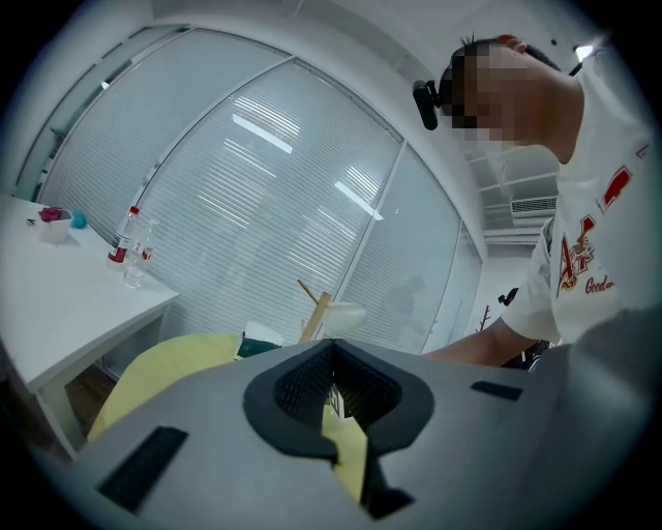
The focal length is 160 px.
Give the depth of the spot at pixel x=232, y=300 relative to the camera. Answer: 617 millimetres
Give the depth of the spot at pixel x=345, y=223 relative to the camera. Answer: 836 millimetres
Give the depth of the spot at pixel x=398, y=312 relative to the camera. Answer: 1034 millimetres
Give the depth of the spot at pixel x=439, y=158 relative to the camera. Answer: 1234 millimetres
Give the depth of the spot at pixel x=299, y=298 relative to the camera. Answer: 750 millimetres
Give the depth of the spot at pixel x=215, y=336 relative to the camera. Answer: 471 millimetres
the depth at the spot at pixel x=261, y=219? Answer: 656 millimetres
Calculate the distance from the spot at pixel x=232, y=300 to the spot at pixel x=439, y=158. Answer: 2074 millimetres
